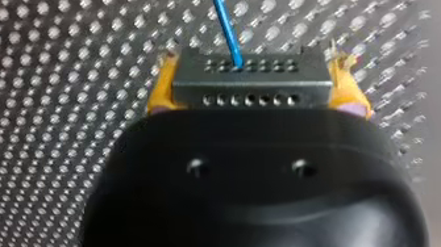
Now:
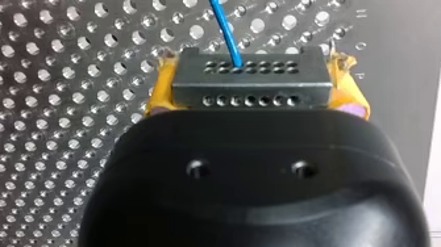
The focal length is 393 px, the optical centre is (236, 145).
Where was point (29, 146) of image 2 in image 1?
hidden
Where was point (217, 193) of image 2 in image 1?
on the gripper
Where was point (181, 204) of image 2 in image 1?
on the gripper
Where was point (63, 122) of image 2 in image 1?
hidden
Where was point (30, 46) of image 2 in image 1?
[133, 70]
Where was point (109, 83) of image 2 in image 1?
hidden
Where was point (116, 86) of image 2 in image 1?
hidden
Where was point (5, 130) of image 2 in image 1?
[105, 138]
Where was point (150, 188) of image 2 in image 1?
on the gripper
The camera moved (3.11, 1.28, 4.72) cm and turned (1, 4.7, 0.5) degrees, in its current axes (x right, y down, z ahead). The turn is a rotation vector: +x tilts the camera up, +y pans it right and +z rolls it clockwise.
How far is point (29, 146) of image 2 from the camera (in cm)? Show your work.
Same point in image 1: hidden, so can't triangulate
Depth ≈ 33.4 cm
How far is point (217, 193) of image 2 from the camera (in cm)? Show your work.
Same point in image 1: it moves with the camera, so can't triangulate
Depth ≈ 8.4 cm
